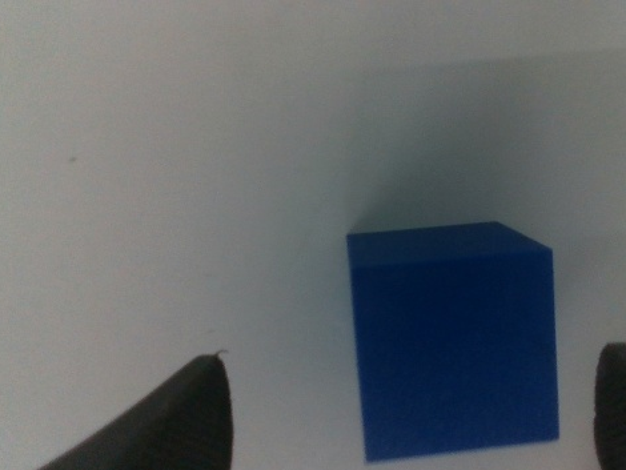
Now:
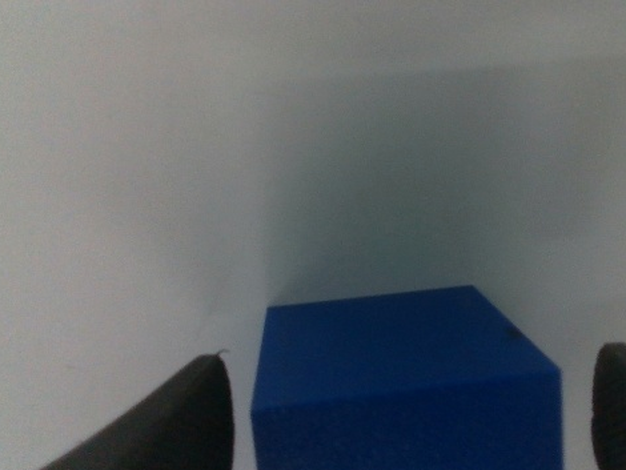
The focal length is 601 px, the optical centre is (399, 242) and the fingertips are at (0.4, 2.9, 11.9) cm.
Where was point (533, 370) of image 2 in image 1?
[534, 250]
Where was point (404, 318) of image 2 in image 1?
[448, 239]
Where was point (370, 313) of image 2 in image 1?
[423, 236]
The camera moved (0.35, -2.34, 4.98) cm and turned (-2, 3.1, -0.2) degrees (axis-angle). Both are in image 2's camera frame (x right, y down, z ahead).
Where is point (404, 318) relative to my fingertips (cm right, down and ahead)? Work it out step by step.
Same point in image 1: (448, 239)
Lens distortion: small
Corrected for the turn = (448, 239) rotated by (2, -3.1, 0.2) degrees = (415, 218)
Parallax in y = 218 - 318 = -100 px
Pixels from centre = 218 - 242 = -24 px
Depth = (focal length * move down - pixels from centre * move ahead) / parallax = (601 * (-2.34) - (-24) * 4.98) / (-100) = (-1406.34 - (-119.52)) / (-100) = -1286.82 / (-100) = 12.9 cm
Right of the camera = (x - centre x) * depth / focal length = (404 - 399) * 12.9 / 601 = 0.1 cm
Down from the camera = (y - centre y) * depth / focal length = (318 - 242) * 12.9 / 601 = 1.6 cm
From the fingertips = (right, down, depth) - fingertips = (0.1, 1.6, 12.9) - (0.4, 2.9, 11.9) = (-0.3, -1.3, 1.0) cm
Between the fingers? maybe
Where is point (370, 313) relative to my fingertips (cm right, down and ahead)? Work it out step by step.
Same point in image 1: (423, 236)
Lens distortion: small
Corrected for the turn = (423, 236) rotated by (2, -3.1, 0.2) degrees = (391, 215)
Parallax in y = 215 - 313 = -98 px
Pixels from centre = 215 - 242 = -27 px
Depth = (focal length * move down - pixels from centre * move ahead) / parallax = (601 * (-2.34) - (-27) * 4.98) / (-98) = (-1406.34 - (-134.46)) / (-98) = -1271.88 / (-98) = 13.0 cm
Right of the camera = (x - centre x) * depth / focal length = (370 - 399) * 13.0 / 601 = -0.6 cm
Down from the camera = (y - centre y) * depth / focal length = (313 - 242) * 13.0 / 601 = 1.5 cm
From the fingertips = (right, down, depth) - fingertips = (-0.6, 1.5, 13.0) - (0.4, 2.9, 11.9) = (-1.0, -1.4, 1.1) cm
Between the fingers? no
